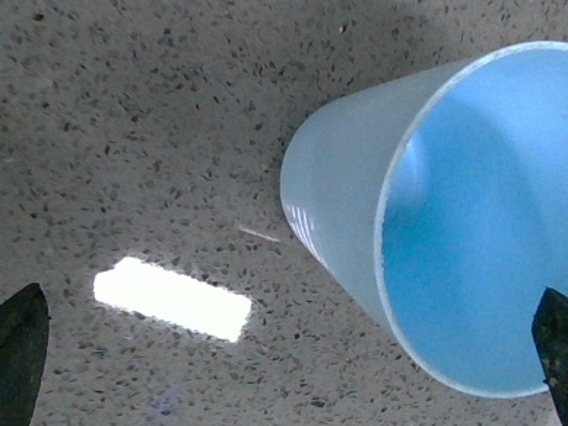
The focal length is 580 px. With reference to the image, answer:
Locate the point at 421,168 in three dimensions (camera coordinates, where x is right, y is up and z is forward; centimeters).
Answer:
(4.7, 1.5, 20.5)

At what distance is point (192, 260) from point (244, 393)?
2.03 inches

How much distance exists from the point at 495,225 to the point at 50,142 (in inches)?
5.23

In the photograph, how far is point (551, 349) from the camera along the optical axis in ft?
0.334

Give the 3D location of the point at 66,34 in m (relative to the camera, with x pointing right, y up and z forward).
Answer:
(-0.063, 0.051, 0.162)

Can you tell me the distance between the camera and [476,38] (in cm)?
21.5

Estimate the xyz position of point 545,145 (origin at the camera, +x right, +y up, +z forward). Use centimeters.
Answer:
(6.9, 1.8, 16.1)

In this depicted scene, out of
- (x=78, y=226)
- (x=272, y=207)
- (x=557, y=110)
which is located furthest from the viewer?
(x=272, y=207)

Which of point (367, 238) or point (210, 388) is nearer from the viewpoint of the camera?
point (367, 238)

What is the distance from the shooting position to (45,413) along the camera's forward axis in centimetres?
17.6

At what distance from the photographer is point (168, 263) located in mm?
184

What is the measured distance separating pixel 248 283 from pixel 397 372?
71 mm

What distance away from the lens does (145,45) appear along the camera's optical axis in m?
0.171

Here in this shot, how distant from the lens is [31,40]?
15.8 cm

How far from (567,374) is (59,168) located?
0.449 feet

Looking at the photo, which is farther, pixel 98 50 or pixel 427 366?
pixel 98 50

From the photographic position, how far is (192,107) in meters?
0.179

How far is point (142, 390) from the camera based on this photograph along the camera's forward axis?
0.187 metres

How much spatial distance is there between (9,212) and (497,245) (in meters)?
0.142

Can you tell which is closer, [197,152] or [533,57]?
[533,57]

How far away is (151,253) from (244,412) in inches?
2.61

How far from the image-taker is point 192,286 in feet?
0.617

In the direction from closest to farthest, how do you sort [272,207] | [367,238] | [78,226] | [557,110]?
[367,238], [557,110], [78,226], [272,207]
